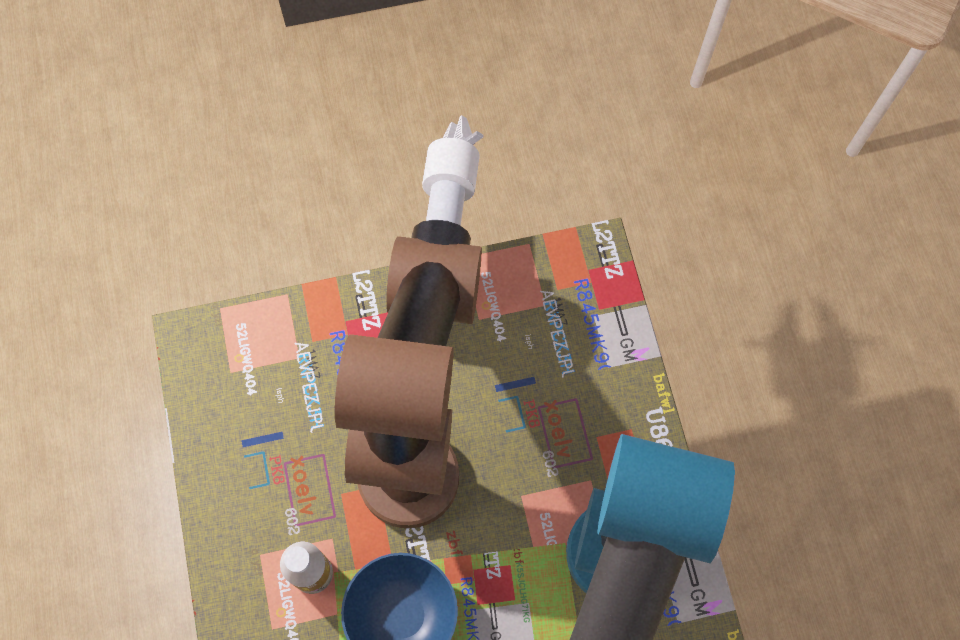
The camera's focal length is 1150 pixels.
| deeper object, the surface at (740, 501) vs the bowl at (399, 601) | The surface at (740, 501). |
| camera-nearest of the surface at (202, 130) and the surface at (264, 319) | The surface at (264, 319). |
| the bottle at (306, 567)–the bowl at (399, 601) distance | 0.17 metres. |
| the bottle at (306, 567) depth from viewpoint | 1.38 metres. |
